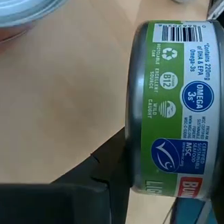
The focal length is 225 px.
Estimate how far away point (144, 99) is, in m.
0.08
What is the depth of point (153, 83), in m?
0.08
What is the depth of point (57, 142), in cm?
28.8
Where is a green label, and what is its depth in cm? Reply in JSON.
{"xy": [177, 106], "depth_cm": 7.7}
